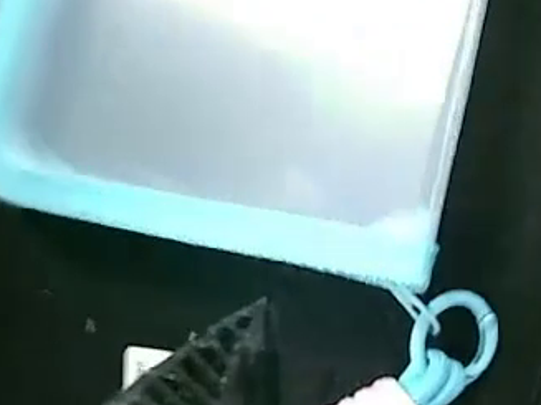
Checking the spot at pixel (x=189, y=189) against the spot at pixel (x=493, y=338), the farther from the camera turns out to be the spot at pixel (x=189, y=189).
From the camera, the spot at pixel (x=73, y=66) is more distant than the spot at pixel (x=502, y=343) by 1.5 in.
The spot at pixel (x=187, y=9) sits 8.4 in from the camera.
